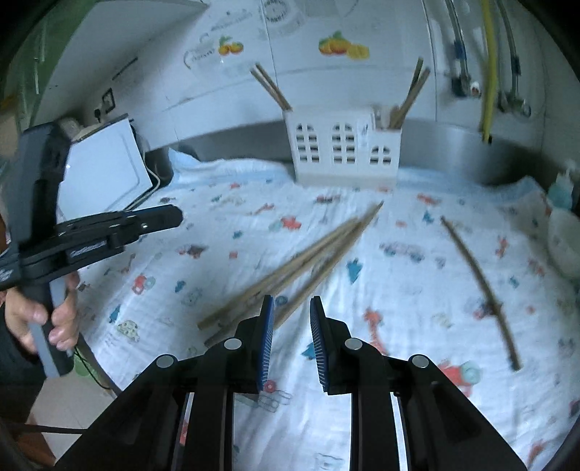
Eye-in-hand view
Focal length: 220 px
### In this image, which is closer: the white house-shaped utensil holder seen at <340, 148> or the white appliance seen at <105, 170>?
white house-shaped utensil holder

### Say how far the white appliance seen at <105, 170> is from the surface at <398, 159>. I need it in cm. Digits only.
68

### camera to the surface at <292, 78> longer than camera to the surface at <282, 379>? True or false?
true

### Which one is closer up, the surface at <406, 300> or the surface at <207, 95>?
surface at <406, 300>

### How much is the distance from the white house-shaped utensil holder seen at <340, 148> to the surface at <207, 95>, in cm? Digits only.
37

